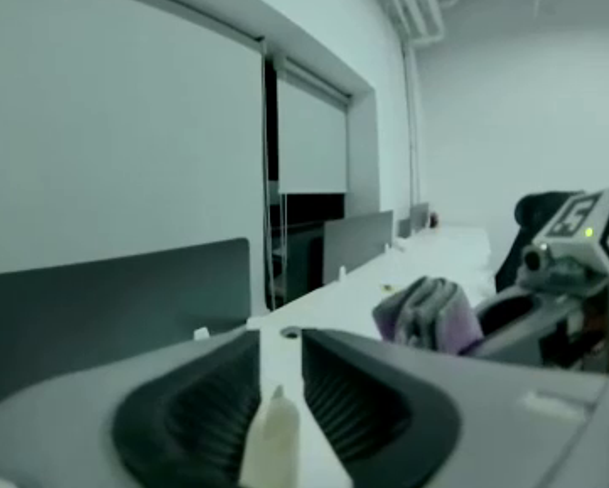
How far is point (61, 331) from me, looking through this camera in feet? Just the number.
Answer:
1.0
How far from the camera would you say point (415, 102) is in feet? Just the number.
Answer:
7.4
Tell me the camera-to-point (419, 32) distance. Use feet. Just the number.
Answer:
6.5
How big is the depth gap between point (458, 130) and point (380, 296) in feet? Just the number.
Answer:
4.5
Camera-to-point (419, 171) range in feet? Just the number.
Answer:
7.8
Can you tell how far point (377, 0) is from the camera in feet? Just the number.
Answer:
5.3
